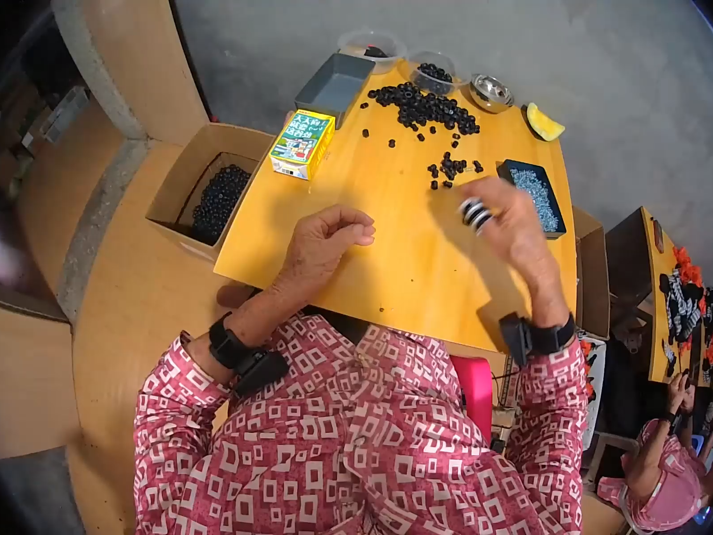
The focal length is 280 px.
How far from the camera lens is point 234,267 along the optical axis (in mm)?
335

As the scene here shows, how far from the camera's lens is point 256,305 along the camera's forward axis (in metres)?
0.271

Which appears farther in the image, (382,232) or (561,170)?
(561,170)

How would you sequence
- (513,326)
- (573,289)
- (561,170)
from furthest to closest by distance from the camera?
(561,170) > (573,289) > (513,326)

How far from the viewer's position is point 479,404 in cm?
32.8

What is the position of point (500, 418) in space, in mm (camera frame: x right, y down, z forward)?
(361, 384, 551)

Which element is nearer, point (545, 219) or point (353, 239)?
point (353, 239)

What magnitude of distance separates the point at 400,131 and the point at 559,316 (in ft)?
1.250

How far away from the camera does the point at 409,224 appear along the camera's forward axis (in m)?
0.385

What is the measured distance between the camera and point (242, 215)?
1.168 ft

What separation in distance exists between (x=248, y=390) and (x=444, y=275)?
30.6cm

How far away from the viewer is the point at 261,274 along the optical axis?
0.339m

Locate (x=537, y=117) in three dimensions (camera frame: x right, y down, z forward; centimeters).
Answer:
(42.6, -36.3, 47.7)

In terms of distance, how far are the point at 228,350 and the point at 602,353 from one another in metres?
1.044

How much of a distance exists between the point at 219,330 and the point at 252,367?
56mm

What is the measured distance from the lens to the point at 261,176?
0.381 meters

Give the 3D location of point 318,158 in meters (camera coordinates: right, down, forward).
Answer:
(-0.058, -0.164, 0.391)

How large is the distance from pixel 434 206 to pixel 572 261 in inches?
12.00

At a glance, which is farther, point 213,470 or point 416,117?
point 416,117

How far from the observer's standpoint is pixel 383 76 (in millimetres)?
481

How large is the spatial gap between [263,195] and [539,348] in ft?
1.377

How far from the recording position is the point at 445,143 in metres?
0.439

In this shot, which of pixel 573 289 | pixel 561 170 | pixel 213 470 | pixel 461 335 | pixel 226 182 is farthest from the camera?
pixel 226 182
